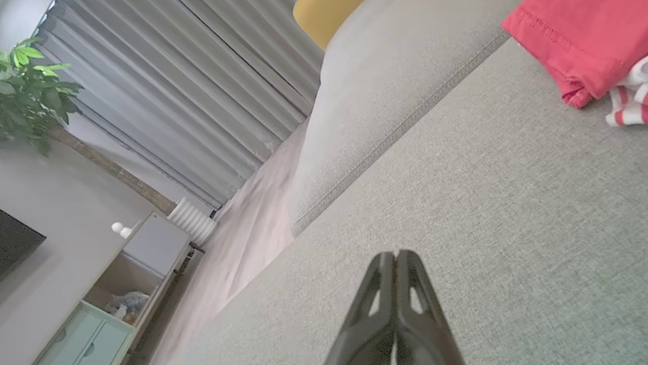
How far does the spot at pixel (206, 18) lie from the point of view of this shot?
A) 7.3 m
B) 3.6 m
B
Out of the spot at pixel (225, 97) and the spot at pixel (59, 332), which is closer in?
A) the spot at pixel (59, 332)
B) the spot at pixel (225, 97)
A
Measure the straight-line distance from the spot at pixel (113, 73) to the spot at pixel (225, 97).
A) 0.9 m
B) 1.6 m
A
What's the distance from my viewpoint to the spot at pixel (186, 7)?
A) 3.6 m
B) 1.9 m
A
